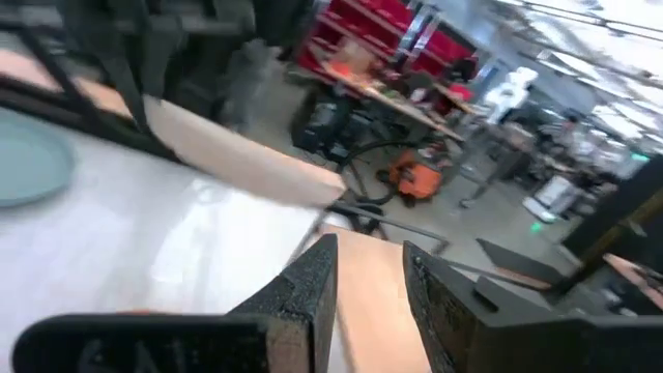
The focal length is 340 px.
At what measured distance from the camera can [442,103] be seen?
381.4cm

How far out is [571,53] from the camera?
4456 mm

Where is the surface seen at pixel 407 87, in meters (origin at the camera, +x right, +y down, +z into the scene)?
(0.759, -1.025, 3.393)

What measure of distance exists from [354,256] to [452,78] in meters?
4.255

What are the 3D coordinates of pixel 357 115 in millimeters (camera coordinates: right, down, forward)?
(221, -645, 2960)

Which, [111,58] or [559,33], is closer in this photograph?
[111,58]

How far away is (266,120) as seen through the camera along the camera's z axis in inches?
118.70

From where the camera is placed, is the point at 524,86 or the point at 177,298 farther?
the point at 524,86

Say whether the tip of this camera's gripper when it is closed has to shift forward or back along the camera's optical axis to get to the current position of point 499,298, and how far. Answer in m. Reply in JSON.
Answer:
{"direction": "back", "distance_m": 0.046}

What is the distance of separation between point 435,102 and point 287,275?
398.7 cm

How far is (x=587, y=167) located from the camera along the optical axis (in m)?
4.761

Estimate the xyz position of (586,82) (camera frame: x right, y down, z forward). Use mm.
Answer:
(3458, -1446, 4507)

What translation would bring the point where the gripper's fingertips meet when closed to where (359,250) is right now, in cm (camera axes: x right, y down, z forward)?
(2.2, 5.7, 30.0)

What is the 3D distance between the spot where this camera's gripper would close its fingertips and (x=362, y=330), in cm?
23.2

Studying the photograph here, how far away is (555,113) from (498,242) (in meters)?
2.519

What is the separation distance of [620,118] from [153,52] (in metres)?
5.906

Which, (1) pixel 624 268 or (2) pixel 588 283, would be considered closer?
(1) pixel 624 268

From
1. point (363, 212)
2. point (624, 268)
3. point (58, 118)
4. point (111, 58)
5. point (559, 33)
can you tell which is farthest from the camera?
point (559, 33)

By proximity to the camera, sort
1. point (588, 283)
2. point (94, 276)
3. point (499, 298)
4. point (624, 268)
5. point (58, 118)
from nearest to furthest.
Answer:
point (499, 298) → point (94, 276) → point (58, 118) → point (624, 268) → point (588, 283)

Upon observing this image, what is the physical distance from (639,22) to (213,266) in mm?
5139

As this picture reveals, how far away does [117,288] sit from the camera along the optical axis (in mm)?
374

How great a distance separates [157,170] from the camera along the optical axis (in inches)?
21.88

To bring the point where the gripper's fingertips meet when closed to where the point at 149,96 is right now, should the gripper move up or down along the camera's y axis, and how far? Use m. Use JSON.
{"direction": "up", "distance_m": 0.087}

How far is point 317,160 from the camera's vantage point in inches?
114.56

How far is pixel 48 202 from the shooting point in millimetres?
412

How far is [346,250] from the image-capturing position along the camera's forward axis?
396 millimetres

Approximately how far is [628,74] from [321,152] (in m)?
4.267
